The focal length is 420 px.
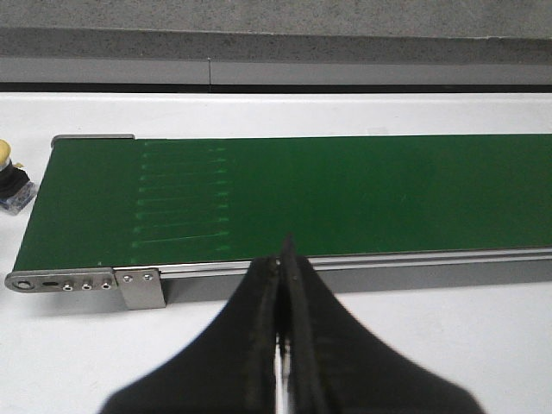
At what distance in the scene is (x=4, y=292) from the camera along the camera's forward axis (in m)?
0.386

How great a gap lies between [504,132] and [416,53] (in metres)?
0.169

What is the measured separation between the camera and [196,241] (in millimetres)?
360

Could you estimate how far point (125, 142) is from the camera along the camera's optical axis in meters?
0.430

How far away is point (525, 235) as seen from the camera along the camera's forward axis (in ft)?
1.299

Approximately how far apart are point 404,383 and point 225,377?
1.00 inches

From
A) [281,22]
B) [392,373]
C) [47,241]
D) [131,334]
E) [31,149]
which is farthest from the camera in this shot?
[281,22]

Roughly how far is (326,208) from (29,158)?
34.8cm

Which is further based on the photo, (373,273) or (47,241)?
(373,273)

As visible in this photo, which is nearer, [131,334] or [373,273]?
[131,334]

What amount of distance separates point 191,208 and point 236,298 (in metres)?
0.304

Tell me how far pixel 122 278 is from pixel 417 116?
0.459 metres

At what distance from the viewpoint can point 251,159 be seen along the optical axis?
1.414ft

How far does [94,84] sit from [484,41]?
1.742 ft

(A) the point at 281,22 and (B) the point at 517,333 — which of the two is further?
(A) the point at 281,22

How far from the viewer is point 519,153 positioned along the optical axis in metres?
0.473

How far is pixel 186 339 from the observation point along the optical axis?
0.374 meters

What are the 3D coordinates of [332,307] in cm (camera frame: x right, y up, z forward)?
(1.1, -2.4, 8.5)

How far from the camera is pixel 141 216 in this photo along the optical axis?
1.223ft

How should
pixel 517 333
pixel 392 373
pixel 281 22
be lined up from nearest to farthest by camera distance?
1. pixel 392 373
2. pixel 517 333
3. pixel 281 22

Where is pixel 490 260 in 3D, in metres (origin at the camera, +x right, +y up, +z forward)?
(0.193, -0.066, 0.386)

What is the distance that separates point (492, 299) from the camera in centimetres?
42.7

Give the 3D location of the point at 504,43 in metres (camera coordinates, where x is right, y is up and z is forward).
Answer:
(0.314, 0.199, 0.587)
